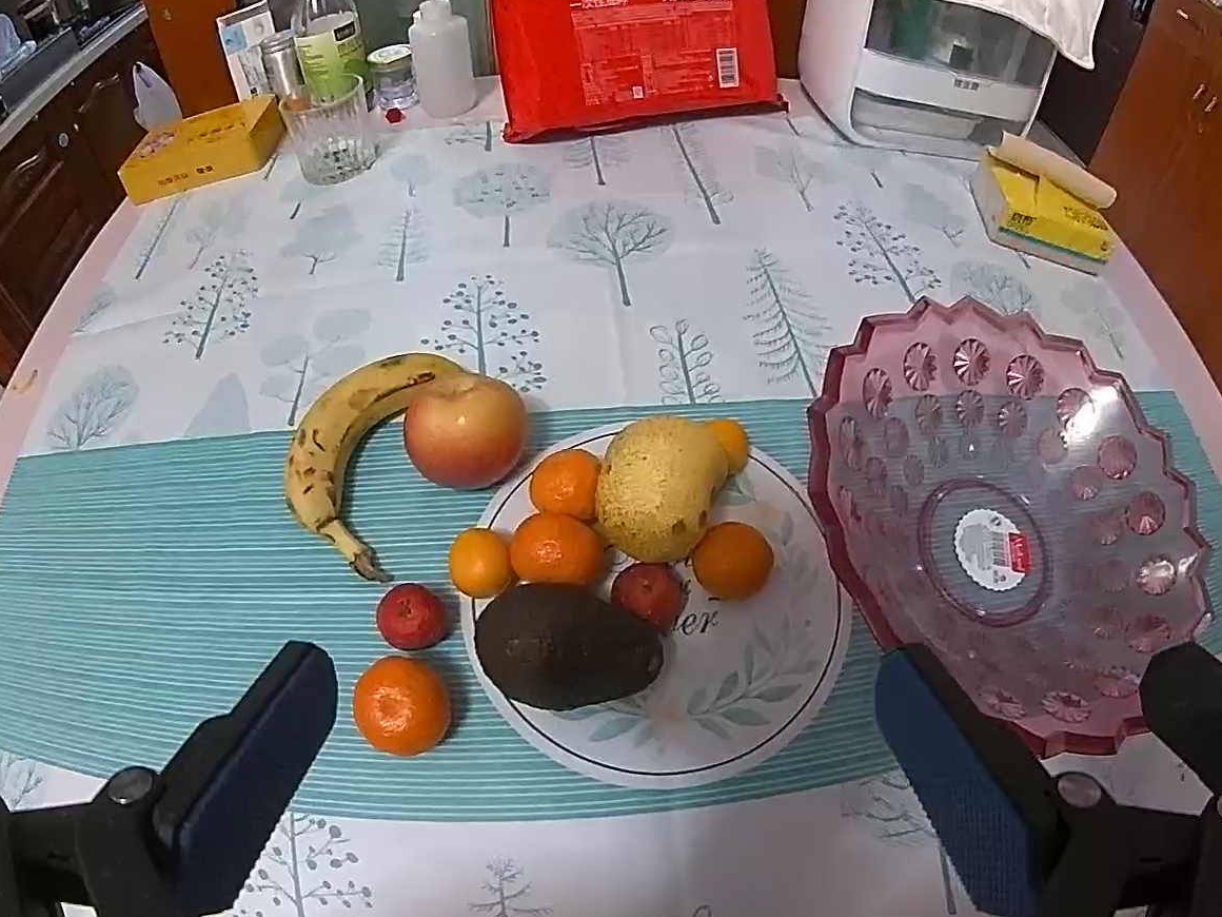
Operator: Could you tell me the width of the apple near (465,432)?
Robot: 6.4 centimeters
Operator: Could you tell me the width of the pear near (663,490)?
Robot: 5.4 centimeters
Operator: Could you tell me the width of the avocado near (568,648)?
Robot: 5.5 centimeters
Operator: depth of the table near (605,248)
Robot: 47.0 centimeters
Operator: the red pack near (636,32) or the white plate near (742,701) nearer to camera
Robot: The white plate
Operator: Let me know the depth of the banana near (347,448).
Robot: 35.4 centimeters
